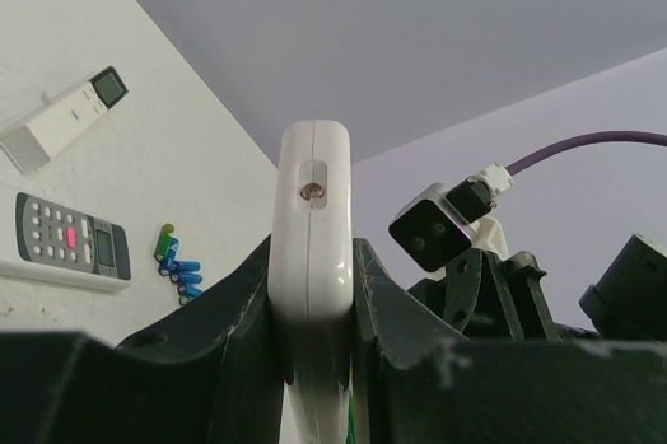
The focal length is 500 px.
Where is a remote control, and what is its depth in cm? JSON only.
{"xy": [14, 233], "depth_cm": 28.9}
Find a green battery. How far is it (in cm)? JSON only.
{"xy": [164, 239], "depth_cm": 46.4}
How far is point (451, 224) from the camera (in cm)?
29.4
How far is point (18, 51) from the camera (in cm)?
37.2
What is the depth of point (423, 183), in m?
0.985
